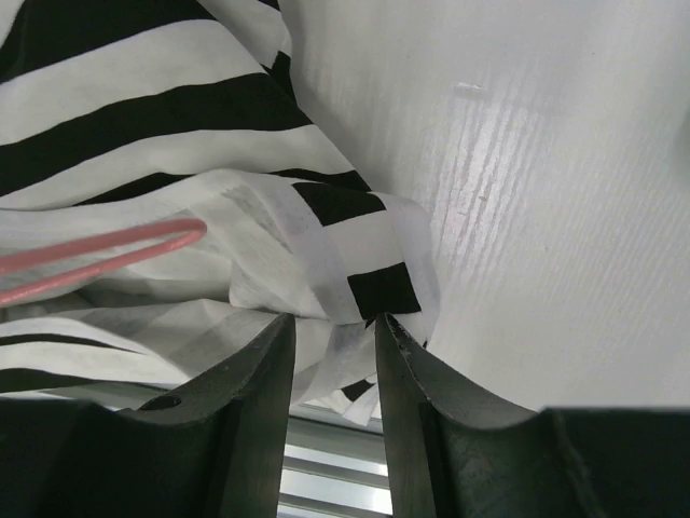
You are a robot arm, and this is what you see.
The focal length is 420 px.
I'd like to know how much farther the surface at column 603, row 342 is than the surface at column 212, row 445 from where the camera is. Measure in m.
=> About 0.151 m
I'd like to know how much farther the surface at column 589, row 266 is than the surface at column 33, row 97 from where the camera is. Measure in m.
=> About 0.055 m
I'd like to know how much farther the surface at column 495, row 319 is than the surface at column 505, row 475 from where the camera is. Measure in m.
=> About 0.167 m
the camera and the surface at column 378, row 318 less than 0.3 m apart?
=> Yes
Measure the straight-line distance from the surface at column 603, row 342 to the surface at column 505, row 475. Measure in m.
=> About 0.202 m
